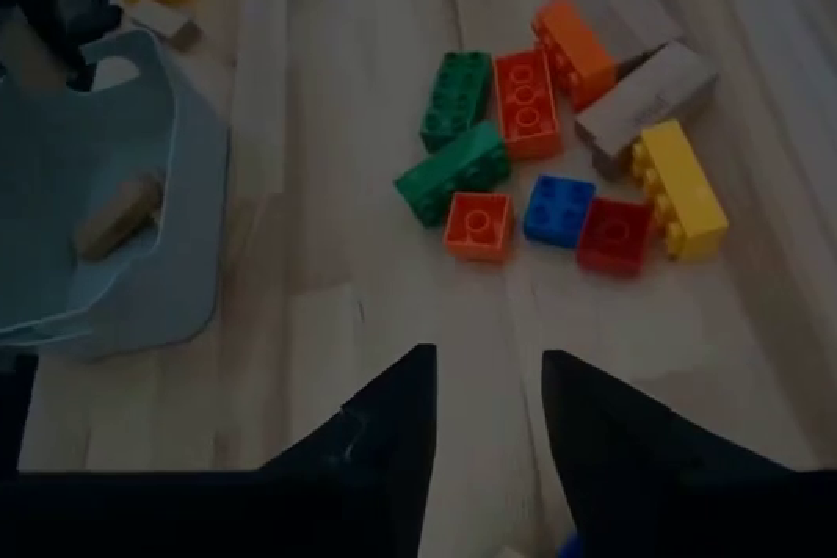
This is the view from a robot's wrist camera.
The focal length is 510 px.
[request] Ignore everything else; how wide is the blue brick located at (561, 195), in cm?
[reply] around 2.9 cm
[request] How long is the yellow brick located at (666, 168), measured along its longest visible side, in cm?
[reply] around 7.1 cm
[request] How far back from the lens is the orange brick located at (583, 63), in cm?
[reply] around 28.6 cm
